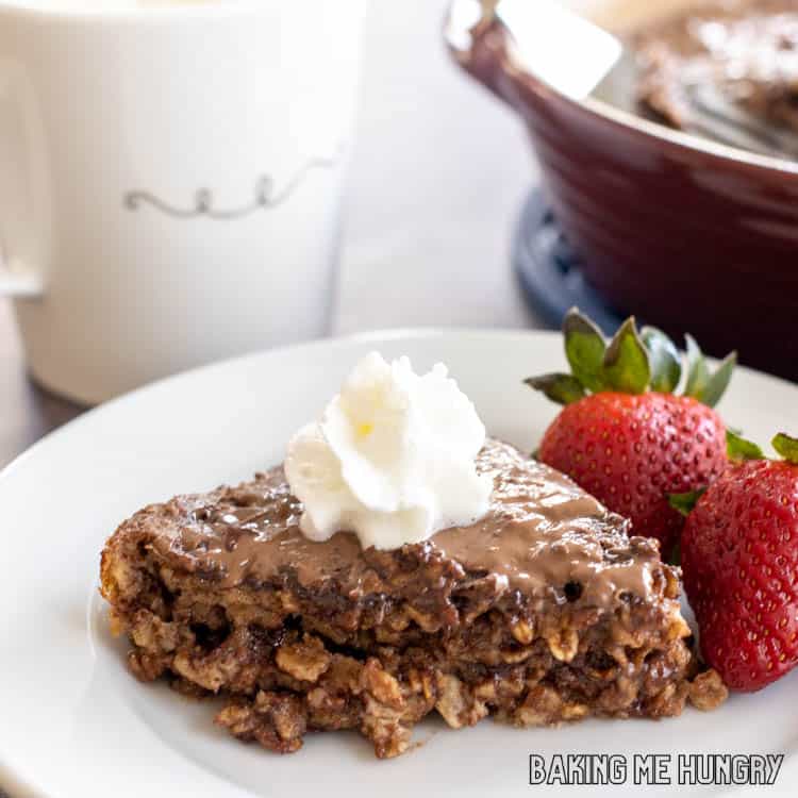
How far do you reckon the dessert slice on plate near (408, 599) is from the whipped cream dollop near (389, 459)?
Around 2.6 cm

Using depth, how far is the strawberry green leaves near (629, 365) from the red strawberry near (635, 422)?
Around 1.4 cm

How far does the camera sit from the whipped cream dollop near (389, 459)?
Around 36.8 cm

